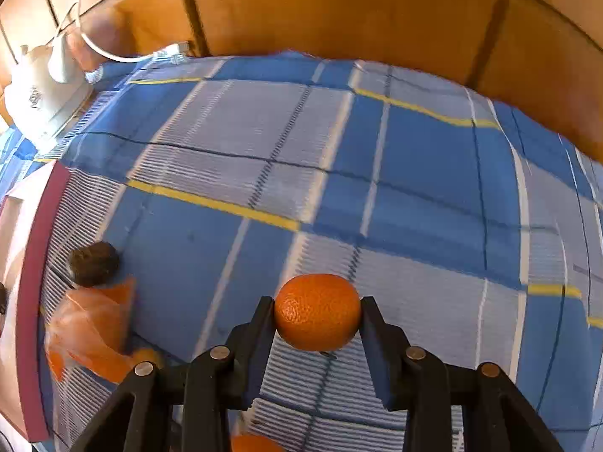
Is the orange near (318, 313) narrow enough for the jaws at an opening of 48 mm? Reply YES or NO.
YES
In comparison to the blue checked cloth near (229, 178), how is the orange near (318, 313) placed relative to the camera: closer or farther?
closer
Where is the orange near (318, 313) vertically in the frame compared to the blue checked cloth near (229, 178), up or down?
down
